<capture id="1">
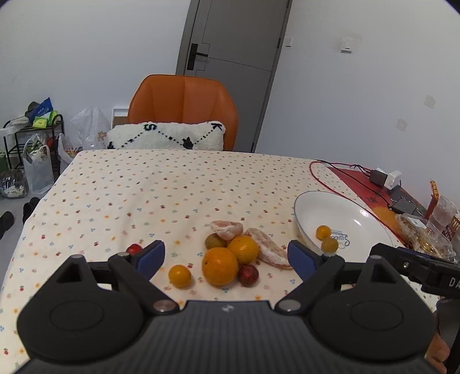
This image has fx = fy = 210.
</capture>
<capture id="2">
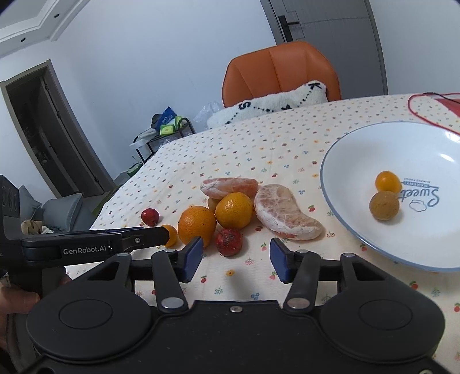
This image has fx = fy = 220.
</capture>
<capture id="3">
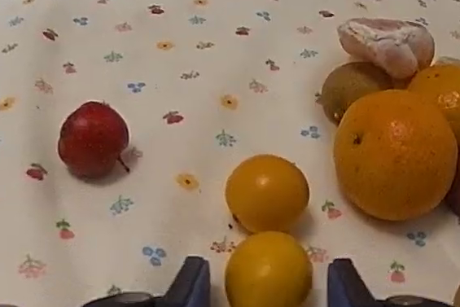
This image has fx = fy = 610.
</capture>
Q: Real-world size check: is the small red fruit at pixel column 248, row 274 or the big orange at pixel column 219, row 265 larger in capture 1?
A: The big orange.
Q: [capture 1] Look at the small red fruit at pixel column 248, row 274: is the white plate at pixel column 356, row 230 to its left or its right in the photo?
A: Right.
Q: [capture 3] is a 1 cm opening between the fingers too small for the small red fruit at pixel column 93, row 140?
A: Yes.
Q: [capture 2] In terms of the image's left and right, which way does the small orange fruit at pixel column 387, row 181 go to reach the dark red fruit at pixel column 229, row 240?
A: Left.
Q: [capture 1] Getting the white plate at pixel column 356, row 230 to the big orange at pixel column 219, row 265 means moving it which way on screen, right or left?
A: Left.
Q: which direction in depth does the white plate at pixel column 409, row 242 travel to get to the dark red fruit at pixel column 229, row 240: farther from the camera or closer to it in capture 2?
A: Farther.
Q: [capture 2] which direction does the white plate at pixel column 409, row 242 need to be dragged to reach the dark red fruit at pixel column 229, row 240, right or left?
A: Left.
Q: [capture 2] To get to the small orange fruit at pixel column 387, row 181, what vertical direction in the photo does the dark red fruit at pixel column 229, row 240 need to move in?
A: Up.
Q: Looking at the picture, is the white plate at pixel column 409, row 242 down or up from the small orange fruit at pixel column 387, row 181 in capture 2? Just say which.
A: Down.
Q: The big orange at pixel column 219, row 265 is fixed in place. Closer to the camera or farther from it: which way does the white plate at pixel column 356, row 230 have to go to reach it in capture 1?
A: Closer.
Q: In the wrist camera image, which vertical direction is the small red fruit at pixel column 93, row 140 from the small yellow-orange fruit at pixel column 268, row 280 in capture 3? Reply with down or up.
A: Up.
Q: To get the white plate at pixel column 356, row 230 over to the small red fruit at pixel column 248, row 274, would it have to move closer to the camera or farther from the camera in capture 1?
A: Closer.
